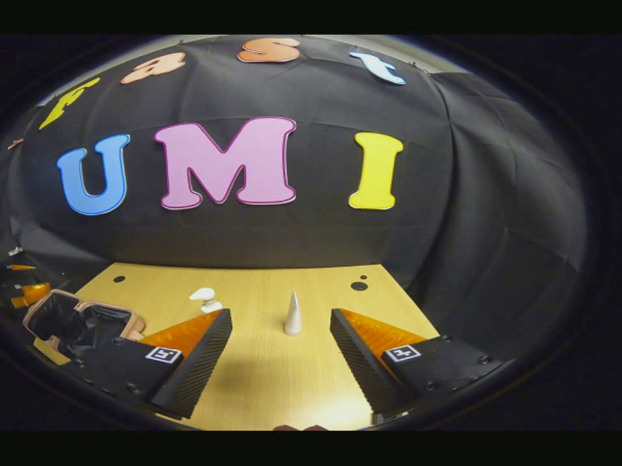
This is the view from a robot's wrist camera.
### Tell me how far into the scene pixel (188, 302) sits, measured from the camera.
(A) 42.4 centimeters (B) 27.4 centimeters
(A)

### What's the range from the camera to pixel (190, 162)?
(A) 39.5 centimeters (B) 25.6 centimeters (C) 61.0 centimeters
(A)

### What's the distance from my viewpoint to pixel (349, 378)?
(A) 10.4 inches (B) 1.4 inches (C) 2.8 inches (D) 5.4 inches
(A)

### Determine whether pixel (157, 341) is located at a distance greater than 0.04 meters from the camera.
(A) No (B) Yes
(B)

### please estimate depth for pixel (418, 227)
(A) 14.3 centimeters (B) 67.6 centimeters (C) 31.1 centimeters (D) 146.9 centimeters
(B)

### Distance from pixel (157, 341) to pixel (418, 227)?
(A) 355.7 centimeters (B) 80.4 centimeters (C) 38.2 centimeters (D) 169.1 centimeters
(B)

